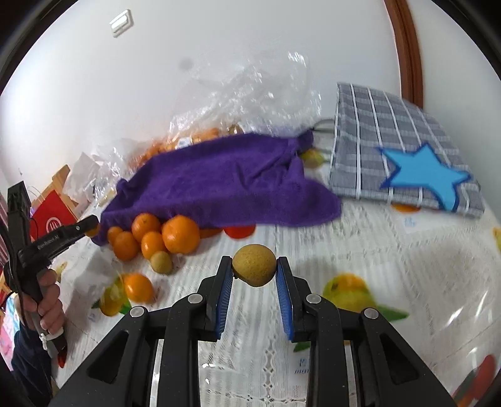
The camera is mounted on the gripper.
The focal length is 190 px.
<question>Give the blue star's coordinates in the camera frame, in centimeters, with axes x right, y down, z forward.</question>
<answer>(21.9, -8.4, 21.0)</answer>
